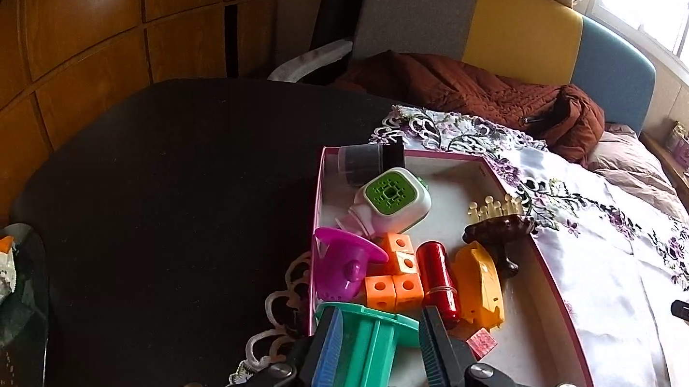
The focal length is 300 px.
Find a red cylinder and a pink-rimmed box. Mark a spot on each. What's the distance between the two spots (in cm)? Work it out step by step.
Red cylinder: pixel (437, 279), depth ≈ 21.4 cm
Pink-rimmed box: pixel (550, 286), depth ≈ 21.7 cm
Gap in the image plane ≈ 10.0 cm
Depth gap = 21.7 - 21.4 = 0.3 cm
Distance = sqrt(gap in the image plane^2 + depth gap^2) = sqrt(10.0^2 + 0.3^2) = 10.0 cm
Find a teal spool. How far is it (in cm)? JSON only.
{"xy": [369, 356], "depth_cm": 15.5}
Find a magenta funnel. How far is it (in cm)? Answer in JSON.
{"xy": [346, 264], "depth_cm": 19.8}
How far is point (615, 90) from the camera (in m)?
0.710
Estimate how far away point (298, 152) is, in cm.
34.7
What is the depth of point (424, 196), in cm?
23.9
